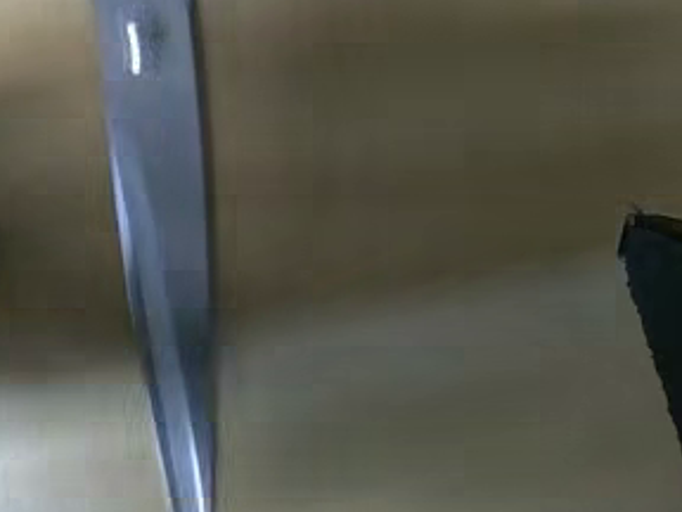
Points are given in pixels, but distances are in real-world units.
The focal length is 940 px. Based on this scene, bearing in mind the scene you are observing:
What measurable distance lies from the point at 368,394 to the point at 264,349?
0.044ft

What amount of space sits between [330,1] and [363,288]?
0.109 feet

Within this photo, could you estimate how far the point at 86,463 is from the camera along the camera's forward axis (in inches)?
4.17

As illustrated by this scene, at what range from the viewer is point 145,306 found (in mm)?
105

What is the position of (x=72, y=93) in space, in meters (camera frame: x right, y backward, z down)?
(-0.030, -0.101, -0.018)

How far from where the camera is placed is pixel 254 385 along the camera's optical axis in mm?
109

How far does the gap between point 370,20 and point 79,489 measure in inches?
2.47

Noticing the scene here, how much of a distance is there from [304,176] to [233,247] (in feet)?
0.037

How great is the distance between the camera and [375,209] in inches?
4.30

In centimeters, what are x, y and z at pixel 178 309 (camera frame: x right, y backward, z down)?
(-1.8, -10.5, 0.6)

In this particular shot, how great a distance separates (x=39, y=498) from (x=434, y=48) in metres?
0.068

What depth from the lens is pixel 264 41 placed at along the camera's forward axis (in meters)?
0.105

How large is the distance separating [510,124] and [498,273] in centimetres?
1.7

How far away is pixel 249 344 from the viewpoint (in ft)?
0.355

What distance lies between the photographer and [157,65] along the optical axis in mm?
102

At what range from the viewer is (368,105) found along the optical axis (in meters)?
0.108

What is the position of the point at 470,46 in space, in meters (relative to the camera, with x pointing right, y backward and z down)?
(0.015, -0.110, -0.025)

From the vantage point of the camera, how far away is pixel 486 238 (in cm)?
11.2
